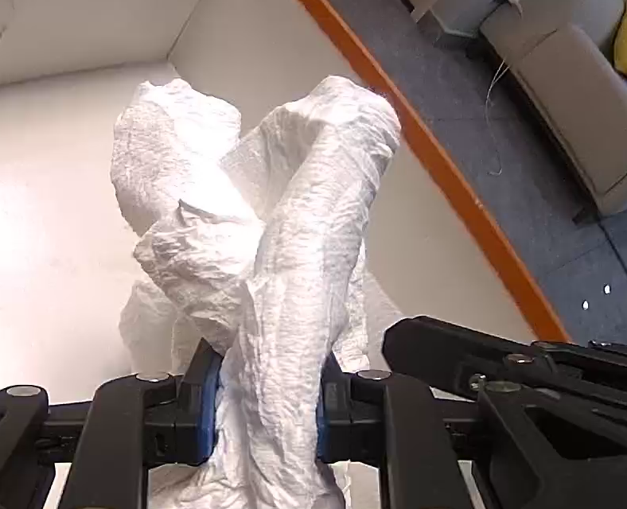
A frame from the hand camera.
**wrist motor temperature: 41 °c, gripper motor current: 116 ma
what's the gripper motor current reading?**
116 ma

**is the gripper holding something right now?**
yes, it is

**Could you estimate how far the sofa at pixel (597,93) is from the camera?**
207.9cm

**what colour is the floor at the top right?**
dark grey

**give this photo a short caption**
robot gripper pinching a crumpled white cloth

